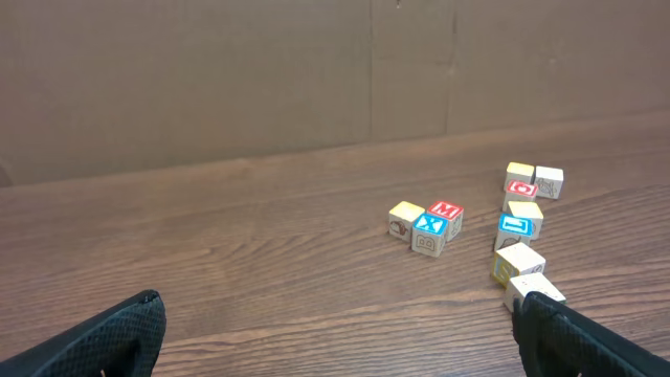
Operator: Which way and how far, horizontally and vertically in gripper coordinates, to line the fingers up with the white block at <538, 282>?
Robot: 16.7 cm to the right, then 12.0 cm down
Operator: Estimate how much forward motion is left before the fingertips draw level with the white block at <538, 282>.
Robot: 14.6 cm
